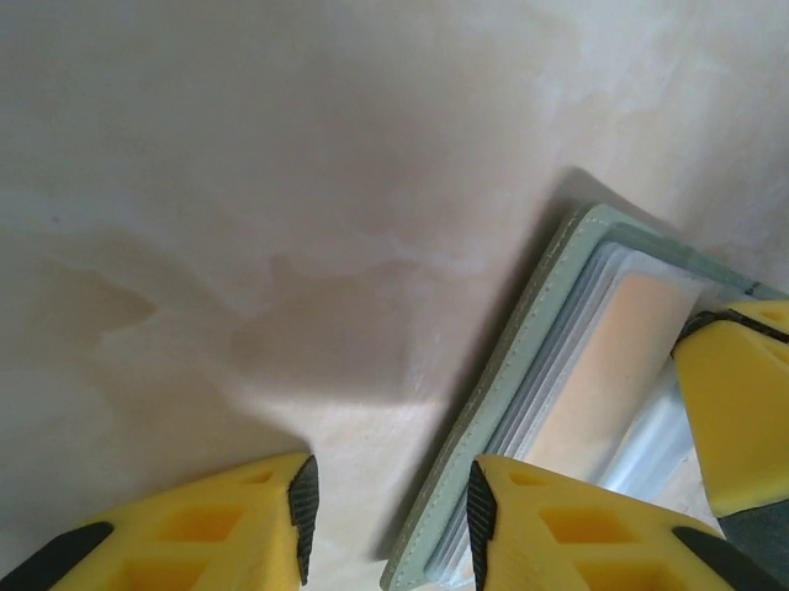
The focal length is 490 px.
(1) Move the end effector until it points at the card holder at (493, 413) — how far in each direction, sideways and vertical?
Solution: right by 2.3 cm; up by 0.2 cm
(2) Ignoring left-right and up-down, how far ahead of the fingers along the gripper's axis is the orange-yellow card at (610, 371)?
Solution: 3.5 cm
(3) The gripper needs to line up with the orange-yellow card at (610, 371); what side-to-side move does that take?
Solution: right by 5.7 cm
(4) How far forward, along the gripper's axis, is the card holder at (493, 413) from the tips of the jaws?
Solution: 1.6 cm
